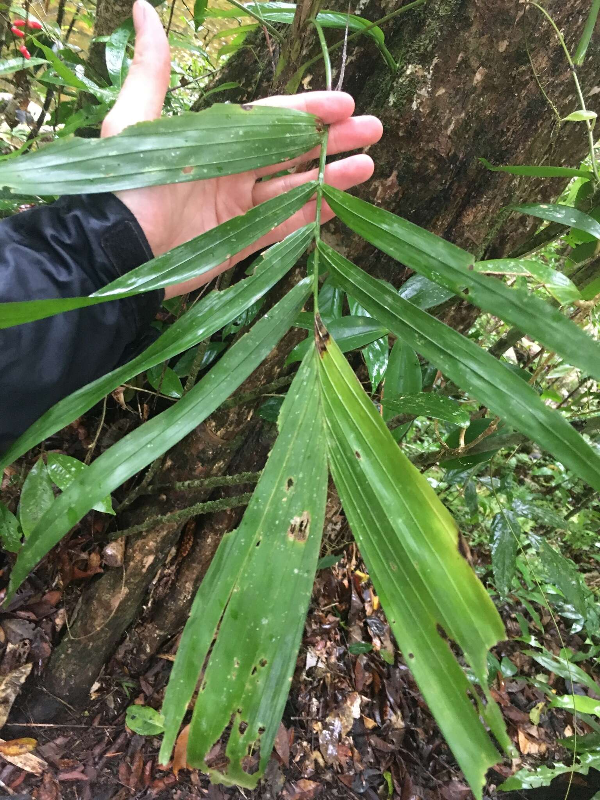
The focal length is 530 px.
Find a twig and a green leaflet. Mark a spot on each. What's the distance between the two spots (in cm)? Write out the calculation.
Twig: pixel (184, 514), depth ≈ 63.8 cm
Green leaflet: pixel (256, 599), depth ≈ 29.2 cm
Gap in the image plane ≈ 11.9 cm
Depth gap = 63.8 − 29.2 = 34.6 cm
Distance = √(gap in the image plane² + depth gap²) = √(11.9² + 34.6²) = 36.6 cm
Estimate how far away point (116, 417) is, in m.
0.746
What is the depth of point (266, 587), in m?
0.295
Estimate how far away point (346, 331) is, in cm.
47.3
